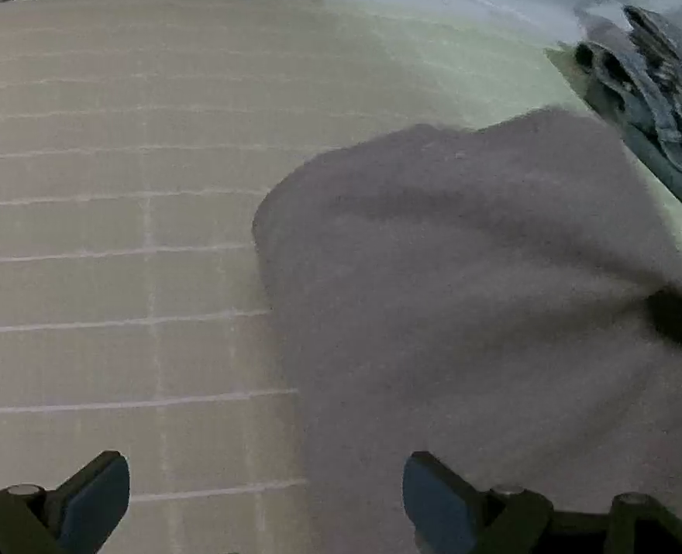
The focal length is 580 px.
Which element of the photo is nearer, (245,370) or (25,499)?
(25,499)

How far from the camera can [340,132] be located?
425 millimetres

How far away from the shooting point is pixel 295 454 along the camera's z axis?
10.27 inches

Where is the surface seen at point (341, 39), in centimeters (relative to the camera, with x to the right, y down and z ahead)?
(0.5, -22.6, 52.0)

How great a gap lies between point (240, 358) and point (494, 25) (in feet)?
1.831

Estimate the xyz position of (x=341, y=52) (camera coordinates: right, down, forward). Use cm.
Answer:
(0.4, -20.7, 50.6)

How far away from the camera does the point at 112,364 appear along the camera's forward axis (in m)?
0.265

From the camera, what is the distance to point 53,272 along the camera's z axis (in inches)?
11.35

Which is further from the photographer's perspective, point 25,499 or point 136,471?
point 136,471

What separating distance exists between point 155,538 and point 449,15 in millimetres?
621

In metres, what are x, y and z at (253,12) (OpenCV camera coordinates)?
(-0.080, -0.262, 0.522)

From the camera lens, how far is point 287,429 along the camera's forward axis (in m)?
0.267

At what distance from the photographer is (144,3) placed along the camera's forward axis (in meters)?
0.496

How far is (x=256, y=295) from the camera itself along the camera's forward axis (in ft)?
1.023

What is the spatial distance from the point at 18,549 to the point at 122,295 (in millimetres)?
234

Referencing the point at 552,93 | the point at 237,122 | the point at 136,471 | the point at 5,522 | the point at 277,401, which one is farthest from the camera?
the point at 552,93

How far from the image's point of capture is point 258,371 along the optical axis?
282mm

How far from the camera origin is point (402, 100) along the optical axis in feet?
1.561

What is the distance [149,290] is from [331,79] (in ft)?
0.866

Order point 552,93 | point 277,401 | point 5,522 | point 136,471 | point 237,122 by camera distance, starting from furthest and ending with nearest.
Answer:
point 552,93 → point 237,122 → point 277,401 → point 136,471 → point 5,522

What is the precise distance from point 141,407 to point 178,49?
1.074ft

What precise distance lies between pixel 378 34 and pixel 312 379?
1.347ft

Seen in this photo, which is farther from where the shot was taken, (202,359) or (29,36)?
(29,36)
